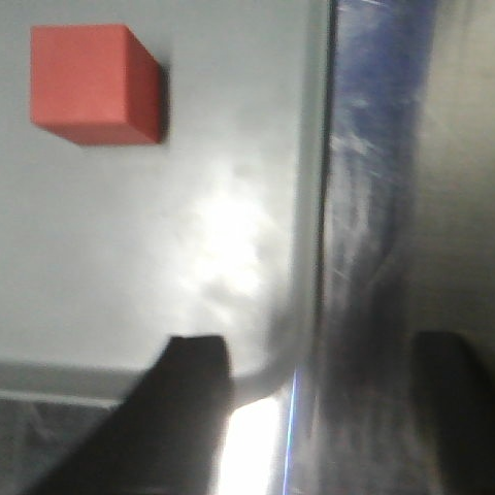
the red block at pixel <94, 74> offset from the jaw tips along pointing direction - 9.7 cm
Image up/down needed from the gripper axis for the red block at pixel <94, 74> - Up
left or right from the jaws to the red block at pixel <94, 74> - Left
